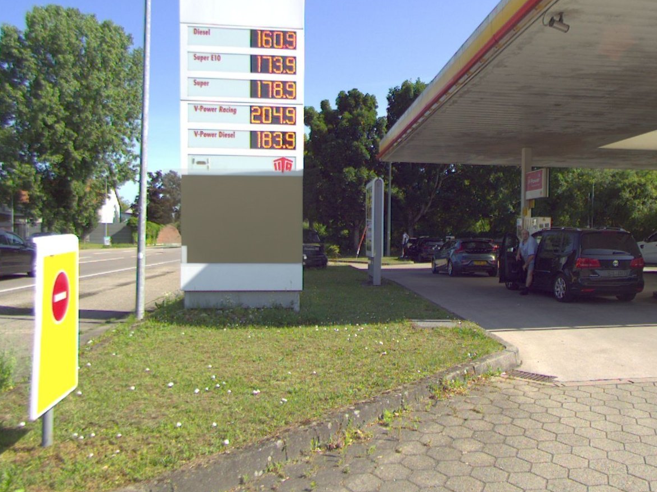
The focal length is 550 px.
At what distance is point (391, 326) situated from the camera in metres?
7.22

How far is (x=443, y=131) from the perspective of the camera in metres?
19.6

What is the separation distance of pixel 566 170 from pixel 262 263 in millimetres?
32436

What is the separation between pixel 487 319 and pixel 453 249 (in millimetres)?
11277

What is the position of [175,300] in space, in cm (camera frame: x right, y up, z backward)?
(-244, -85, -916)

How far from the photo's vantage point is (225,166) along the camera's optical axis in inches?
369

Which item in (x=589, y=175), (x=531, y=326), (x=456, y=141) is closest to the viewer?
(x=531, y=326)

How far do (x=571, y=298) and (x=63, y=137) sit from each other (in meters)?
60.4

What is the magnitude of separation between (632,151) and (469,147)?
288 inches

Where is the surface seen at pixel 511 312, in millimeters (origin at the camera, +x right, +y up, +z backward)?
(3070, -1078, -9051)

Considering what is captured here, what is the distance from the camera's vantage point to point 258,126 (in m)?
9.33

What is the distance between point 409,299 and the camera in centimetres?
952

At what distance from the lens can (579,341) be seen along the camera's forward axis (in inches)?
266

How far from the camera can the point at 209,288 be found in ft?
31.3

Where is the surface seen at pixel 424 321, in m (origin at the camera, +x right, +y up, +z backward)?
(1.32, -1.00, -7.49)

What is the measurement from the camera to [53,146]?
6169 cm

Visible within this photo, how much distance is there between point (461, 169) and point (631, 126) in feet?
73.0

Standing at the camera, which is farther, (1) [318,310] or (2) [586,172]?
(2) [586,172]

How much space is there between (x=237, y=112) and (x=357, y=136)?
2909 cm

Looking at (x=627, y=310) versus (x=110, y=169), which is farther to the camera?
(x=110, y=169)

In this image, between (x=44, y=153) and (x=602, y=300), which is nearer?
(x=602, y=300)

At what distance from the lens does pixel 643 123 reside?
57.1 feet

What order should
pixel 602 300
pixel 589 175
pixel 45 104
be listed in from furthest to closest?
1. pixel 45 104
2. pixel 589 175
3. pixel 602 300
